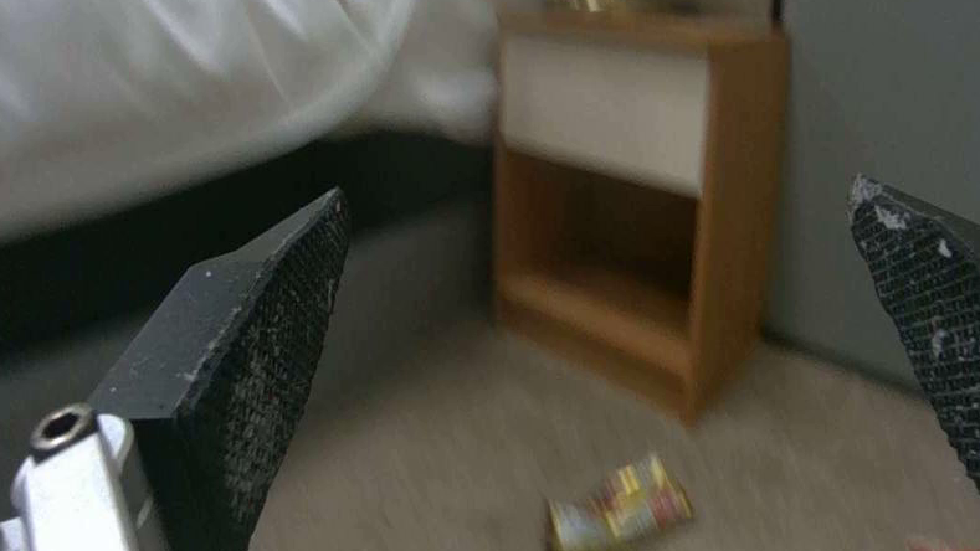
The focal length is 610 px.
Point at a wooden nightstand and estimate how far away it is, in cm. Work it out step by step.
Pixel: (635, 204)
Opposite edges: (493, 190), (775, 222)
Size in the image = sqrt((775 - 493)**2 + (222 - 190)**2) = 284 px
Physical size ~ 45.1 cm
Depth = focal length * physical size / size in the image = 610 * 45.1 / 284 = 96.9 cm
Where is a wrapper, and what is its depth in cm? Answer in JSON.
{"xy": [621, 510], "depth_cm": 65.7}
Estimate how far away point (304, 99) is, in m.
0.689
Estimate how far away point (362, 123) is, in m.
0.797
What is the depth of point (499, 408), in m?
0.782
